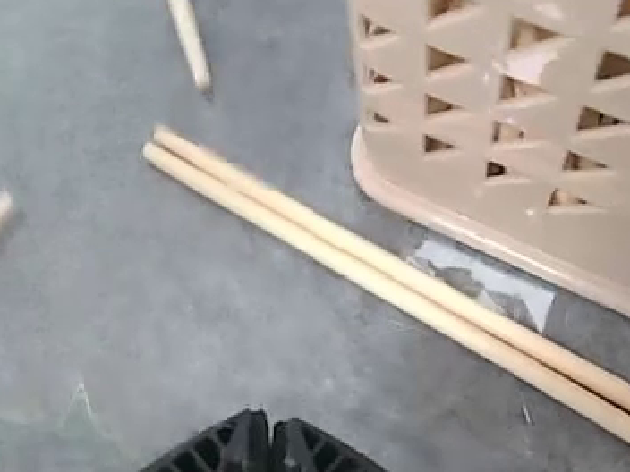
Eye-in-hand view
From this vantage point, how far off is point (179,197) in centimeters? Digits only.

22.8

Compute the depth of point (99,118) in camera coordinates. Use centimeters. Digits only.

24.2

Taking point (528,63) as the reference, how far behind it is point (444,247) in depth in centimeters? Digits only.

6.7

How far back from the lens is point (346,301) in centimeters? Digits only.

21.0

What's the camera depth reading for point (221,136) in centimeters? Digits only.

23.5

